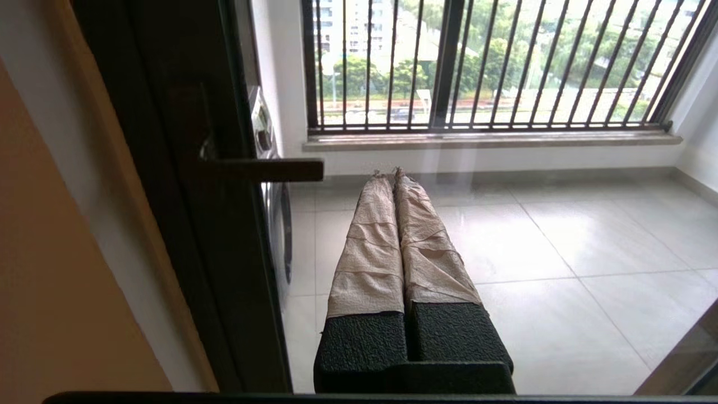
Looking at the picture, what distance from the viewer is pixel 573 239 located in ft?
5.896

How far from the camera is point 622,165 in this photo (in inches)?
84.73

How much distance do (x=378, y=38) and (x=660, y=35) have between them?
1.581 meters

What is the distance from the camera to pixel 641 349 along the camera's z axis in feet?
4.447

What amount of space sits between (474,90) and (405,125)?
0.459m

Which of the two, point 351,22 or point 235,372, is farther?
point 351,22

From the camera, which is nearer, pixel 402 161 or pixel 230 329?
pixel 230 329

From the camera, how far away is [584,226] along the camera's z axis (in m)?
1.862

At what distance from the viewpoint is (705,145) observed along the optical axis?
6.717 ft

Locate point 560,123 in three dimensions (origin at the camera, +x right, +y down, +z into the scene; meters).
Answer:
(1.243, -0.521, 2.236)

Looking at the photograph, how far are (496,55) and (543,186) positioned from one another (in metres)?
0.798

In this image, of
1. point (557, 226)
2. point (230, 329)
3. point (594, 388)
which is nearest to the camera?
point (230, 329)

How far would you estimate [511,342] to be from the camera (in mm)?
1380

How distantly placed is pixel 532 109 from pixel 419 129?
71.0cm

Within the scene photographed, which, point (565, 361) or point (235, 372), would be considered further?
point (565, 361)

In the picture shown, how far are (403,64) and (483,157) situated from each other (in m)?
0.718

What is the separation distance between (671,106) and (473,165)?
1.208 m

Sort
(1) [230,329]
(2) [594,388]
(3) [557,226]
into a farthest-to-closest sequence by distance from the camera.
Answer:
(3) [557,226] → (2) [594,388] → (1) [230,329]

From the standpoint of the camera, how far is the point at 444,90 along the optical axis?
7.143 ft

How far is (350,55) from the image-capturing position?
2.031m

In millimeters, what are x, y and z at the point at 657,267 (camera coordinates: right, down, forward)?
(1370, 278, 1650)

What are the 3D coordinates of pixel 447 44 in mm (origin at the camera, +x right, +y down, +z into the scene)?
(486, -906, 2007)

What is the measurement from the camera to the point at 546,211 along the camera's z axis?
195.9 centimetres
